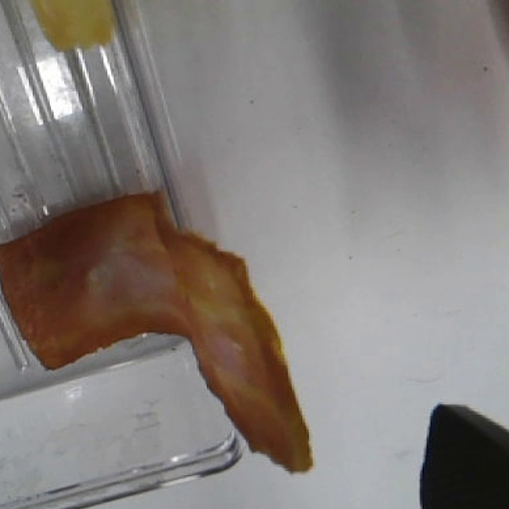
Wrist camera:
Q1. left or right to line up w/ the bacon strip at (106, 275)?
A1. Left, I think.

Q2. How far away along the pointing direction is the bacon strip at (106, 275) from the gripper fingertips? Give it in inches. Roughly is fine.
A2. Around 3 in to go.

